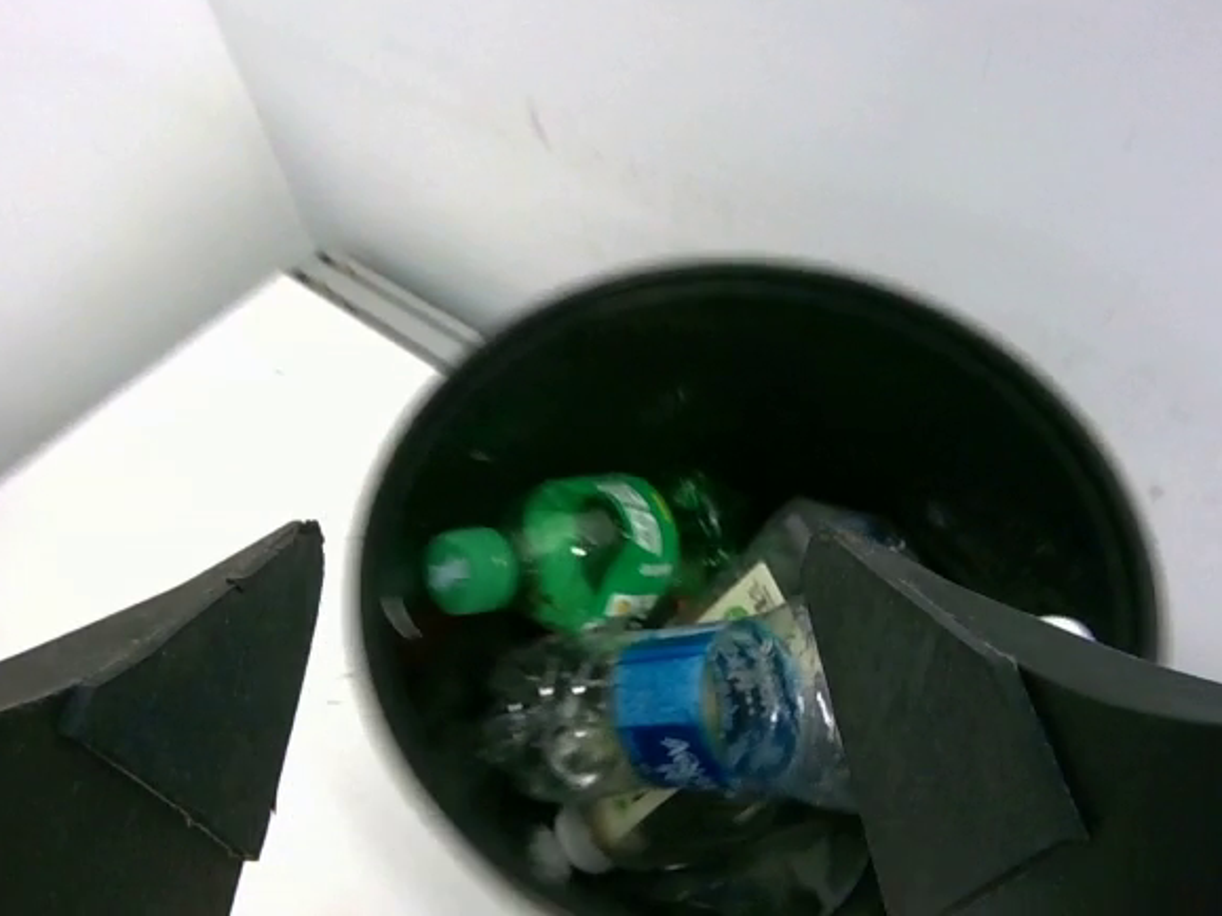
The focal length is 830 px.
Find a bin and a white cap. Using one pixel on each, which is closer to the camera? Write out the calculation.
Bin: pixel (824, 387), depth ≈ 33.8 cm
White cap: pixel (579, 847), depth ≈ 30.5 cm
Comparison: 30.5 < 33.8
Closer to the camera: white cap
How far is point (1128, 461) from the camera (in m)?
0.388
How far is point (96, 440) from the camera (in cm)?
67.1
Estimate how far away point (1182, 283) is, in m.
0.319
